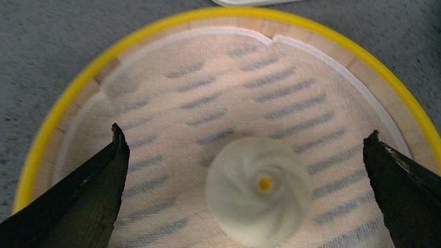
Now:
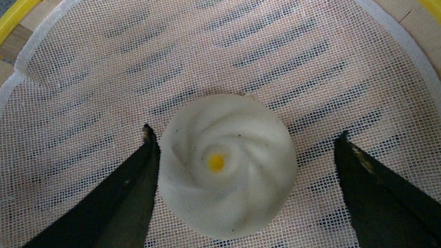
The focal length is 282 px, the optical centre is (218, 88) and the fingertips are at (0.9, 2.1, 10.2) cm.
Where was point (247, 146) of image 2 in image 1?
[285, 175]
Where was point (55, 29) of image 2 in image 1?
[134, 64]
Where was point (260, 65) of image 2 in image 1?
[284, 120]
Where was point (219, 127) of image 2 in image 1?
[266, 159]
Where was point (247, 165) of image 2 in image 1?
[285, 189]
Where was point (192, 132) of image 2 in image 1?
[246, 160]
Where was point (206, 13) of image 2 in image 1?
[247, 74]
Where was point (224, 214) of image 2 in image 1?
[263, 225]
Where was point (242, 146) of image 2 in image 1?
[282, 175]
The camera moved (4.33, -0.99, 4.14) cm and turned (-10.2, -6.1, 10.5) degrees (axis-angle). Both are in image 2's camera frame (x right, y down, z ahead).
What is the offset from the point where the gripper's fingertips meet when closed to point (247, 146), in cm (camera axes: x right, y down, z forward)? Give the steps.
Same point in image 1: (285, 175)
Lens distortion: small
Without the rotation = (285, 175) rotated by (10.2, 6.1, -10.5) degrees = (325, 108)
Parallax in x = 325 - 247 = 78 px
Pixels from centre = 325 - 218 = 107 px
Depth = (focal length * move right - pixels from centre * move ahead) / parallax = (282 * 4.33 - 107 * 4.14) / 78 = (1221.06 - 442.98) / 78 = 778.08 / 78 = 10.0 cm
Right of the camera = (x - centre x) * depth / focal length = (247 - 218) * 10.0 / 282 = 1.0 cm
Down from the camera = (y - centre y) * depth / focal length = (146 - 88) * 10.0 / 282 = 2.1 cm
Offset = (right, down, depth) - fingertips = (1.0, 2.1, 10.0) - (0.9, 2.1, 10.2) = (0.1, 0.0, -0.2) cm
Between the fingers? yes
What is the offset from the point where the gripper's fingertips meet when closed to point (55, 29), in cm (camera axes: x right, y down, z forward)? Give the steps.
Same point in image 1: (134, 64)
Lens distortion: small
Without the rotation = (134, 64) rotated by (10.2, 6.1, -10.5) degrees = (156, 27)
Parallax in x = 156 - 55 = 101 px
Pixels from centre = 156 - 218 = -62 px
Depth = (focal length * move right - pixels from centre * move ahead) / parallax = (282 * 4.33 - (-62) * 4.14) / 101 = (1221.06 - (-256.68)) / 101 = 1477.74 / 101 = 14.6 cm
Right of the camera = (x - centre x) * depth / focal length = (55 - 218) * 14.6 / 282 = -8.4 cm
Down from the camera = (y - centre y) * depth / focal length = (29 - 88) * 14.6 / 282 = -3.1 cm
Offset = (right, down, depth) - fingertips = (-8.4, -3.1, 14.6) - (0.9, 2.1, 10.2) = (-9.3, -5.2, 4.4) cm
Between the fingers? no
